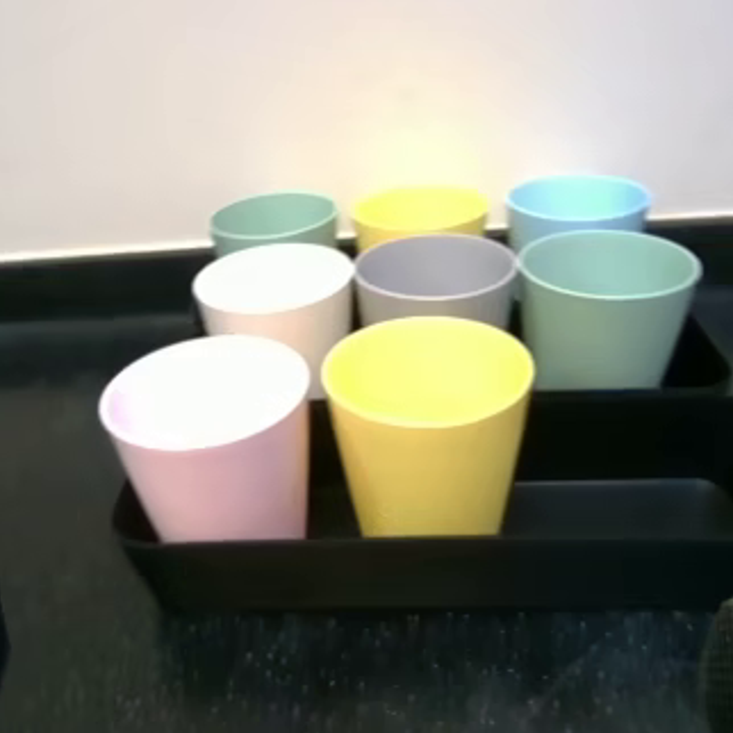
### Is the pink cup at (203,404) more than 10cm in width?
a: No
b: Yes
a

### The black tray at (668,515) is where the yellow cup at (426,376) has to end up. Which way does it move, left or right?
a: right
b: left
a

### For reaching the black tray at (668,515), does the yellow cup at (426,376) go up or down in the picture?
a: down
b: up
a

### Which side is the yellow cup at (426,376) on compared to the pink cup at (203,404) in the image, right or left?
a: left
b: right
b

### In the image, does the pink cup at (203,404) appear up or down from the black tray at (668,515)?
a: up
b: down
a

